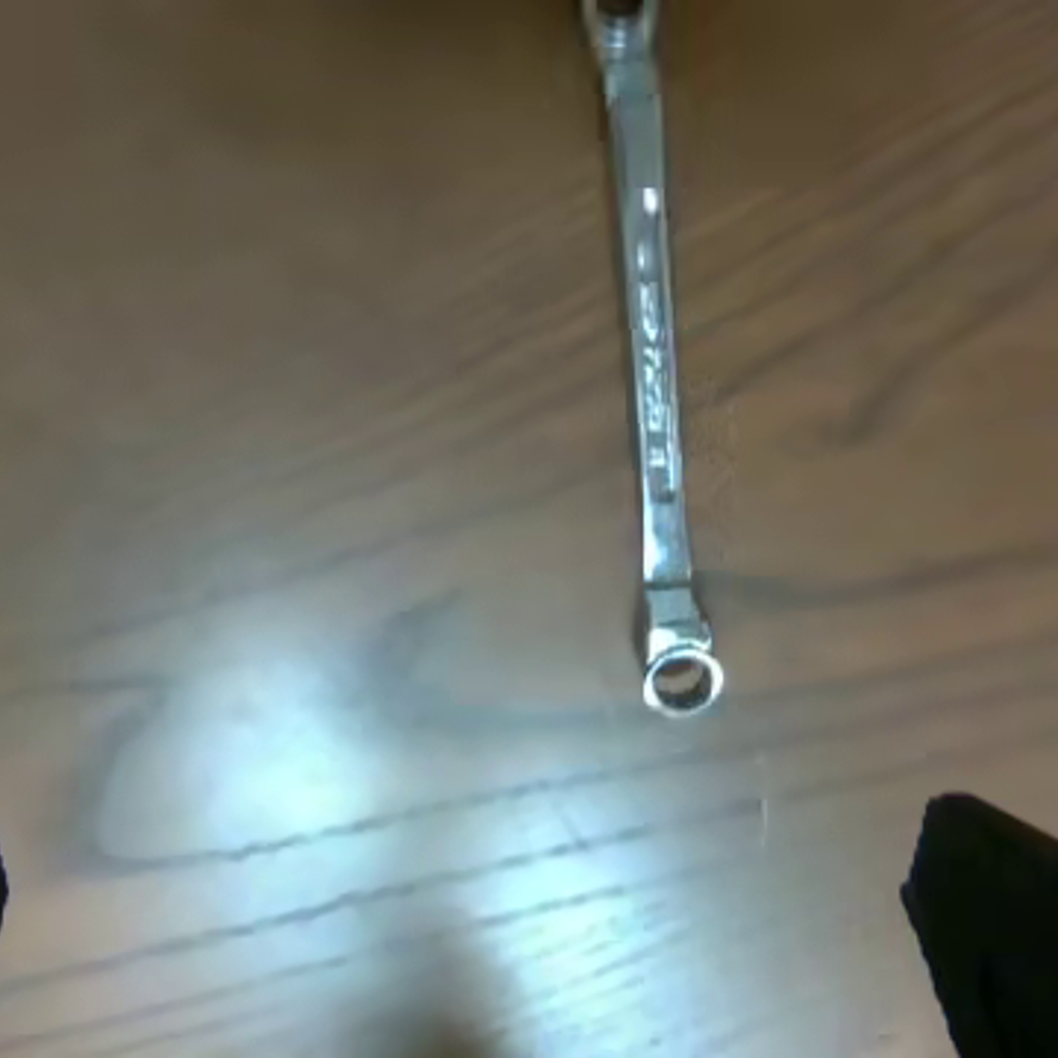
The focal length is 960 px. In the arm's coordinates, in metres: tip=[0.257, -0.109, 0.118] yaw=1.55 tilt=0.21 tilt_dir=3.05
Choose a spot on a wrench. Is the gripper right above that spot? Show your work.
Wrench: pixel (650, 383)
Where the gripper would land: (441, 549)
Offset right in the picture ≈ 0.047 m
Offset up in the picture ≈ 0.039 m
Picture right, in the arm's axes = (cos(yaw), sin(yaw)) = (cos(1.55), sin(1.55)) = (0.021, 1.000)
Picture up, in the arm's axes = (-sin(yaw), cos(yaw)) = (-1.000, 0.021)
Move = offset right · picture right + offset up · picture up = 0.047 · (0.021, 1.000) + 0.039 · (-1.000, 0.021) = (-0.038, 0.048) m
Target = tip + move = (0.257, -0.109) + (-0.038, 0.048) = (0.219, -0.061) m
Distance to move = √((-0.038)² + 0.048²) = 0.061 m
Lined up (within 0.02 m)? 0.061 ≥ 0.02, so no
